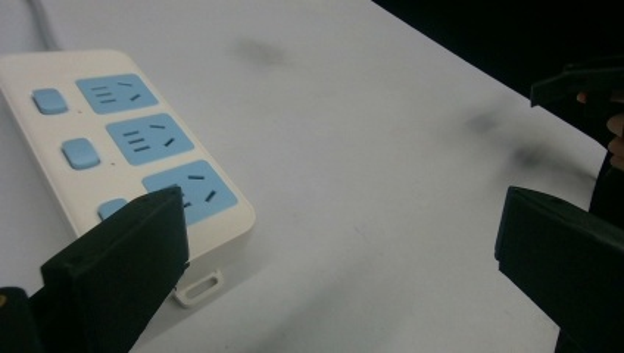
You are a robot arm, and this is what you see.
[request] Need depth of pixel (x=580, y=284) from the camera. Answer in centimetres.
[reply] 6 centimeters.
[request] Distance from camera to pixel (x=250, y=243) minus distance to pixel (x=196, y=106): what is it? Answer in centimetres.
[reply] -6 centimeters.
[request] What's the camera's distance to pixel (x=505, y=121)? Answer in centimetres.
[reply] 42 centimeters.
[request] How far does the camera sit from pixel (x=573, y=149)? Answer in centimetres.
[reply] 43 centimeters.
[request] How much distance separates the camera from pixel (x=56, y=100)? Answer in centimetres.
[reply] 16 centimeters.
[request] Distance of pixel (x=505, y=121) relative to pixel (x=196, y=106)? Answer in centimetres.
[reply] 39 centimeters.
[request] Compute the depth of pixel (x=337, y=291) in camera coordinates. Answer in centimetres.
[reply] 18 centimeters.
